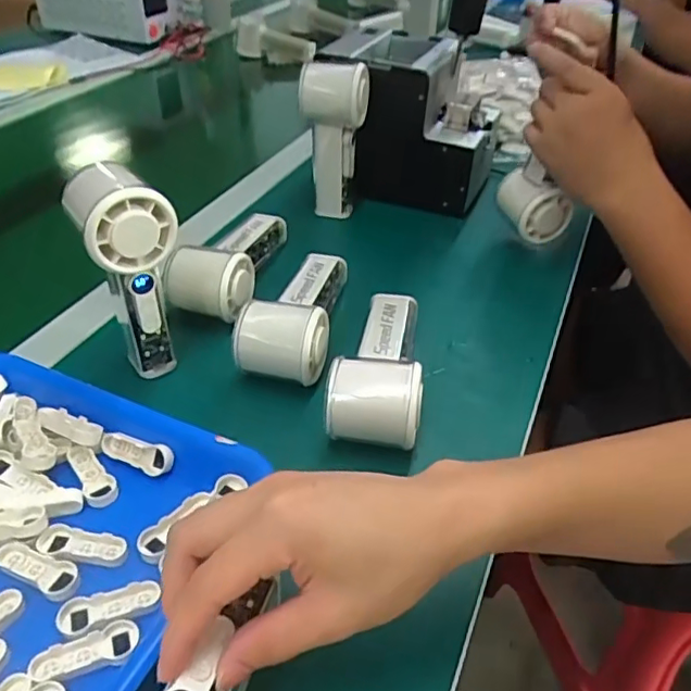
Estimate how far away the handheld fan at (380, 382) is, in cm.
46.2
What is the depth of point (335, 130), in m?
0.605
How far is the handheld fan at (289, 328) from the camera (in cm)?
50.5
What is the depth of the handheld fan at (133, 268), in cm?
44.0
